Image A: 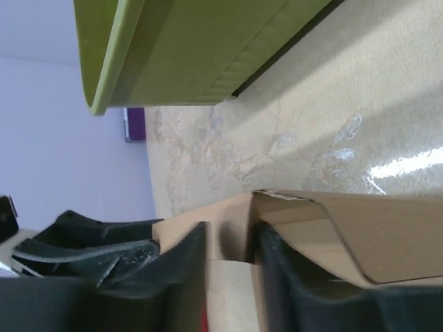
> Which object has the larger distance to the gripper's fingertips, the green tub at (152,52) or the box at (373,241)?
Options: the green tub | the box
the green tub
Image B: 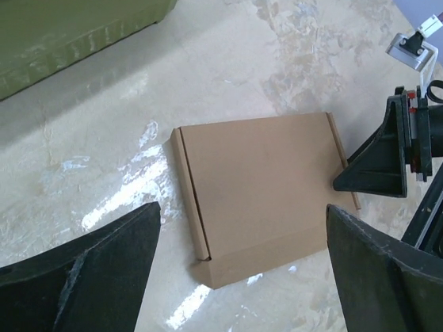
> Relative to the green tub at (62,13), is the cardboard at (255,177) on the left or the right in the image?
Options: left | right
right
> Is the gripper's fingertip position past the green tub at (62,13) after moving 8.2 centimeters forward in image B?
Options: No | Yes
No
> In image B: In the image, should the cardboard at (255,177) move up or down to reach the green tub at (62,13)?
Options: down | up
up
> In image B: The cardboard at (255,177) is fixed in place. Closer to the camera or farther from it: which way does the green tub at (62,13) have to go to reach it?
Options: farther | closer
farther
